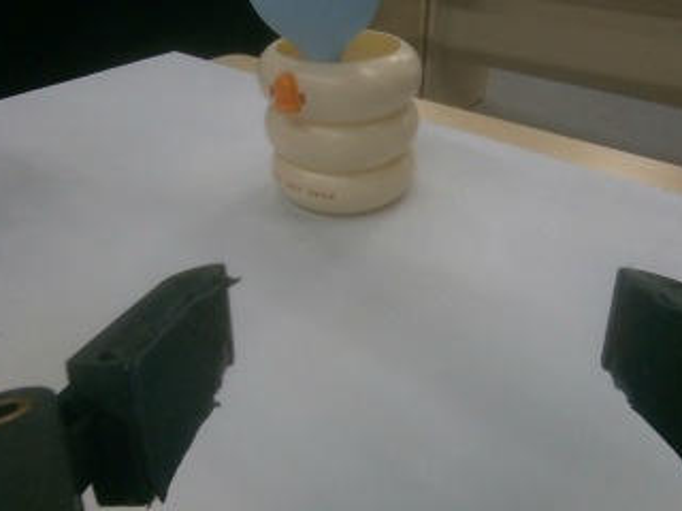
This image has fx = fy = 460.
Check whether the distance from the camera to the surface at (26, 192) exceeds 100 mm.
Yep
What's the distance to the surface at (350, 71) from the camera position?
25.9 cm
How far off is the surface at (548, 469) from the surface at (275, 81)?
23.4 cm
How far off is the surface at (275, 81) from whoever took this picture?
26.4 cm
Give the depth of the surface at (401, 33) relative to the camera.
174.3 cm
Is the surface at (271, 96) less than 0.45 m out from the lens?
Yep
